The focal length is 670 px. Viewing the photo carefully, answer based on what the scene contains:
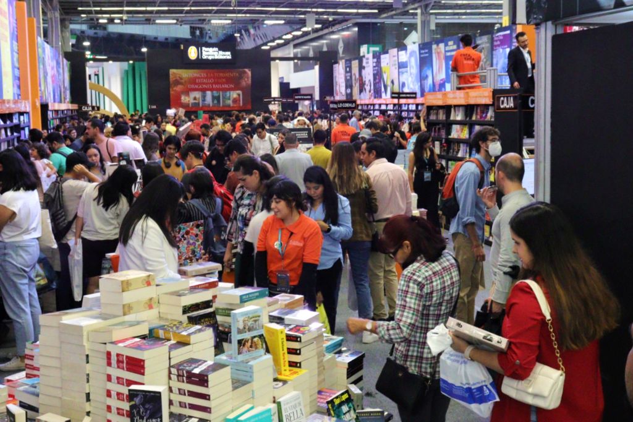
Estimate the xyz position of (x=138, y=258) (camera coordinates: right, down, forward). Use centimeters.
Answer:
(-92, 25, 350)

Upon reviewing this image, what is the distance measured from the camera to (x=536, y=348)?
235cm

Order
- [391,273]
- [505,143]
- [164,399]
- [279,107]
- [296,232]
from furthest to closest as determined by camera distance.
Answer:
[279,107] > [505,143] > [391,273] > [296,232] > [164,399]

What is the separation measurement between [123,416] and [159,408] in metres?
0.20

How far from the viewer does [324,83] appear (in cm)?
3061

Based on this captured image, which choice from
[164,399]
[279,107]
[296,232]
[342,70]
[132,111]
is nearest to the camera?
[164,399]

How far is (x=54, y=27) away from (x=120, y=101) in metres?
3.70

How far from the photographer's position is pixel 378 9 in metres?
27.0

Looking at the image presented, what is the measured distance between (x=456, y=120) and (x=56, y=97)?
12.4m

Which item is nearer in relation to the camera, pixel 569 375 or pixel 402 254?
pixel 569 375

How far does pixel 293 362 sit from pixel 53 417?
927 mm

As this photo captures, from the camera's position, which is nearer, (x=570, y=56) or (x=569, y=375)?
(x=569, y=375)

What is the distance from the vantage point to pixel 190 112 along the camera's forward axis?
28312mm

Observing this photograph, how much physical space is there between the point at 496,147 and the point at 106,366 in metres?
3.70

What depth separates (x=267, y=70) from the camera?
92.0 feet

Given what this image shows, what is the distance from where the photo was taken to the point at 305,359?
2781mm

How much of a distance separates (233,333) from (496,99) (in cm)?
694

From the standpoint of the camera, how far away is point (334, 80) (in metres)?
30.2

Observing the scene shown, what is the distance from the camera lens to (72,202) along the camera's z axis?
5.45 metres

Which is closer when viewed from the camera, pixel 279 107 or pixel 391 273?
pixel 391 273

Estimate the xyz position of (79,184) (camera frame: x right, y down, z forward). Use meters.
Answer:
(-1.90, -0.22, 5.41)

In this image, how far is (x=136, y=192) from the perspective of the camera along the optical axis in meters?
5.97

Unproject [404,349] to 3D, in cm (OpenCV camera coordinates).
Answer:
(38, 60, 291)
